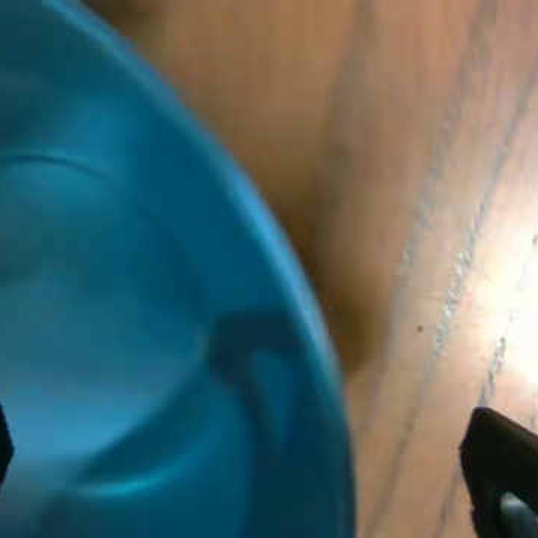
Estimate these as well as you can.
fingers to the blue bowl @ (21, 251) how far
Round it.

Approximately 8 centimeters.

